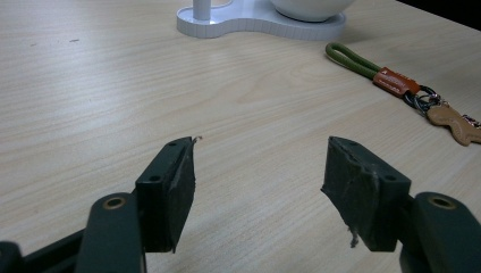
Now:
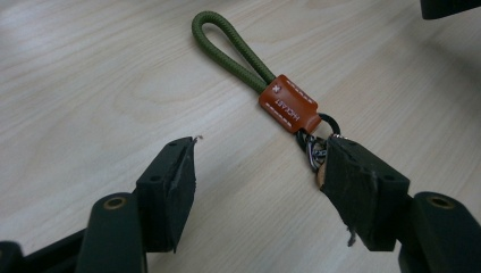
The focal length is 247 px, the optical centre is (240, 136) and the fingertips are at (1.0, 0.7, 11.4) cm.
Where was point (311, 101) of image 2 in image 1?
[410, 79]
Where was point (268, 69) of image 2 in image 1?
[375, 65]
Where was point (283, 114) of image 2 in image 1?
[392, 84]
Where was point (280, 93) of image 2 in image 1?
[388, 75]
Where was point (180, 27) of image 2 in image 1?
[318, 51]
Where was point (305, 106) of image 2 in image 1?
[406, 81]
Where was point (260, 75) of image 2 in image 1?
[371, 69]
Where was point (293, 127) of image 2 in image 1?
[401, 92]
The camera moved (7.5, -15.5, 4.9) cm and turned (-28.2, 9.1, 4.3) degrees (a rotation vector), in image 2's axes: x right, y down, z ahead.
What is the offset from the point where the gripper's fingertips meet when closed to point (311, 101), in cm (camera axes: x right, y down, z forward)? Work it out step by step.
Same point in image 1: (410, 79)
Lens distortion: small
Corrected for the turn = (410, 79) rotated by (28.2, -9.1, -4.3) degrees = (385, -79)
Shift in y = -79 - 101 = -180 px
Pixels from centre = -79 - 136 = -215 px
Depth = (focal length * move down - pixels from centre * move ahead) / shift = (247 * (-15.5) - (-215) * 4.9) / (-180) = (-3828.5 - (-1053.5)) / (-180) = -2775 / (-180) = 15.4 cm
Right of the camera = (x - centre x) * depth / focal length = (311 - 240) * 15.4 / 247 = 4.4 cm
Down from the camera = (y - centre y) * depth / focal length = (101 - 136) * 15.4 / 247 = -2.2 cm
Offset = (right, down, depth) - fingertips = (4.4, -2.2, 15.4) - (1.0, 0.7, 11.4) = (3.4, -2.9, 4.0) cm
Is that point where the fingertips would close? no
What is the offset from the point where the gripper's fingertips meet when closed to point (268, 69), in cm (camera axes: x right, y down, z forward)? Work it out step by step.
Same point in image 1: (375, 65)
Lens distortion: small
Corrected for the turn = (375, 65) rotated by (28.2, -9.1, -4.3) degrees = (350, -102)
Shift in y = -102 - 69 = -171 px
Pixels from centre = -102 - 136 = -238 px
Depth = (focal length * move down - pixels from centre * move ahead) / shift = (247 * (-15.5) - (-238) * 4.9) / (-171) = (-3828.5 - (-1166.2)) / (-171) = -2662.3 / (-171) = 15.6 cm
Right of the camera = (x - centre x) * depth / focal length = (268 - 240) * 15.6 / 247 = 1.8 cm
Down from the camera = (y - centre y) * depth / focal length = (69 - 136) * 15.6 / 247 = -4.2 cm
Offset = (right, down, depth) - fingertips = (1.8, -4.2, 15.6) - (1.0, 0.7, 11.4) = (0.8, -4.9, 4.2) cm
Is that point where the fingertips would close? no
